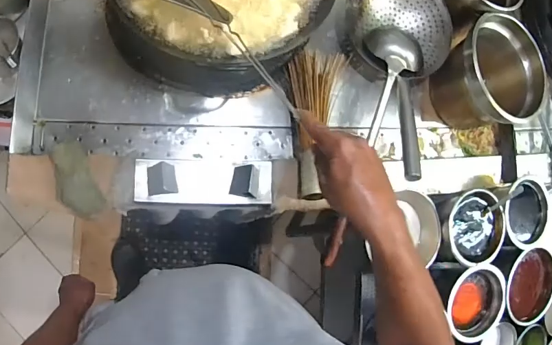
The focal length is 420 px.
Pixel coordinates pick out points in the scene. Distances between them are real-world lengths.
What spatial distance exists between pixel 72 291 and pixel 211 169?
1.123 ft

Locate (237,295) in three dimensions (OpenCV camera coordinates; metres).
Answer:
(-0.036, 0.129, 0.427)

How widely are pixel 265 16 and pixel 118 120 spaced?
346 mm

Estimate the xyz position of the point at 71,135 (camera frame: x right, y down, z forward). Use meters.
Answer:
(-0.397, -0.065, 0.756)

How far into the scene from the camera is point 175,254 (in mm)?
1393

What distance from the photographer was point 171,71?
2.635ft

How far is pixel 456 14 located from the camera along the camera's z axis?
0.832 meters

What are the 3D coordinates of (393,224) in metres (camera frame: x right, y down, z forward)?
(0.125, 0.057, 0.434)

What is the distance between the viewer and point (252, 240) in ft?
4.796

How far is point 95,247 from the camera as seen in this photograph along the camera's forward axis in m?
1.341

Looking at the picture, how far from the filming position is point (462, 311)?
2.610 feet

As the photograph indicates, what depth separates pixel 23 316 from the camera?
48.16 inches

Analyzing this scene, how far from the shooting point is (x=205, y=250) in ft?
4.671

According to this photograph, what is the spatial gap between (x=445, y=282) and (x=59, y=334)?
0.710m

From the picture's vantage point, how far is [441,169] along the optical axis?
3.089ft
